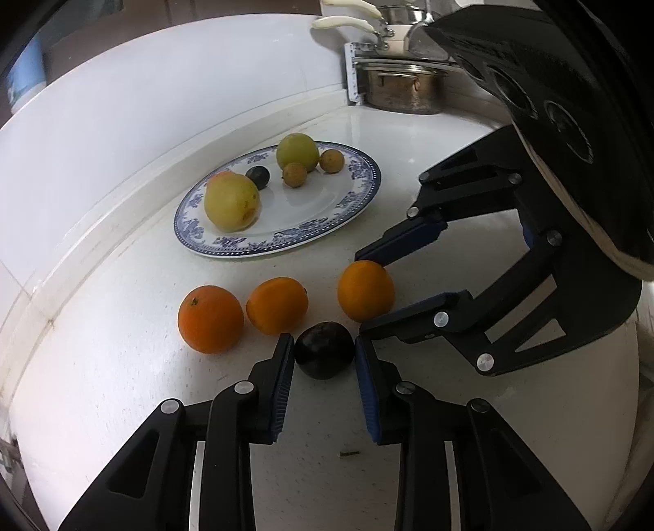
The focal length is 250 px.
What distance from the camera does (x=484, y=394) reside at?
0.10m

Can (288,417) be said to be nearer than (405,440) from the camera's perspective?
No

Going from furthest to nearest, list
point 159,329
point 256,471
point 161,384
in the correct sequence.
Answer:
1. point 159,329
2. point 161,384
3. point 256,471

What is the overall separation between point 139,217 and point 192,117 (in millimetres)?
156

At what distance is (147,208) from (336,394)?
1.024 ft

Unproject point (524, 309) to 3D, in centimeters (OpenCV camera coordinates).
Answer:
(13.6, 2.2, 12.9)

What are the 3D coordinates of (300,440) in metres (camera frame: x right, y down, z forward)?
(-0.011, 0.079, 0.103)

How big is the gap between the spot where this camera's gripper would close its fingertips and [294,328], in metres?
0.02

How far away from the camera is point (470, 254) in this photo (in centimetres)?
16.5

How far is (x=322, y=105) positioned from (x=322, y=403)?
1.740 ft

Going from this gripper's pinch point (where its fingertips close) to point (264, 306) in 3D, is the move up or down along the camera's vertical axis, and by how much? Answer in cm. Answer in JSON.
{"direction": "up", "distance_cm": 2.0}

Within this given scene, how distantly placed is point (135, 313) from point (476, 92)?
0.80 meters

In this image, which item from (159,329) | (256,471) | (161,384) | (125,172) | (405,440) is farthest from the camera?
(125,172)

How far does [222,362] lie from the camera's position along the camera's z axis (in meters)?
0.13

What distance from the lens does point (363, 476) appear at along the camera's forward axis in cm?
8.8

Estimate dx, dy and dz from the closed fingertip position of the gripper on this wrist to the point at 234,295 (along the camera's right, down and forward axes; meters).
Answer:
(-0.061, -0.022, 0.036)

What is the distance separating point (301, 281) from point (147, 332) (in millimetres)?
125

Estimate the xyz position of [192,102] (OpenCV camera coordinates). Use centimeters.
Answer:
(-18.1, -24.1, 24.9)

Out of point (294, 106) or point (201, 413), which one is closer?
point (201, 413)

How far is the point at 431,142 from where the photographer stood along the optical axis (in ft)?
1.03

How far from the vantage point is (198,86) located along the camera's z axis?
0.24 meters

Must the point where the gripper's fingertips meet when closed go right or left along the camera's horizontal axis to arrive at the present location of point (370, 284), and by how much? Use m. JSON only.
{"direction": "right", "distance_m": 0.024}

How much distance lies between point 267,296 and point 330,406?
0.07 m

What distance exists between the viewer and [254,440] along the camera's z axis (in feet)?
0.21

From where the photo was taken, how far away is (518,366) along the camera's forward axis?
2.54 inches

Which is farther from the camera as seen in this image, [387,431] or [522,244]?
[522,244]

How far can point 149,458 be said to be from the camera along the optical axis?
0.140ft
